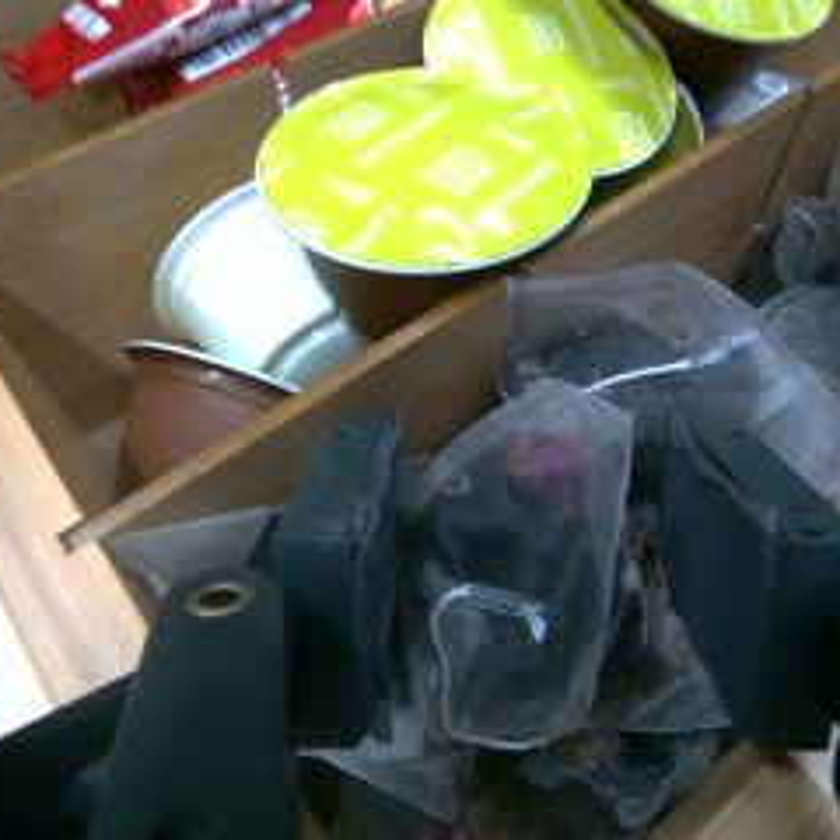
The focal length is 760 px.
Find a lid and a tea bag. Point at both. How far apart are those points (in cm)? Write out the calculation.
Lid: at (421, 166), depth ≈ 11.6 cm
Tea bag: at (519, 498), depth ≈ 8.1 cm
Difference across the image ≈ 4.9 cm
Depth difference = 11.6 − 8.1 = 3.5 cm
Total distance = √(difference across the image² + depth difference²) = √(4.9² + 3.5²) = 6.0 cm
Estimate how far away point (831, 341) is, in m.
0.143
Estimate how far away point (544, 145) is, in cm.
12.1
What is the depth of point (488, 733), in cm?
8.0
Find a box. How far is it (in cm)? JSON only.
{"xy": [5, 204], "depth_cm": 12.7}
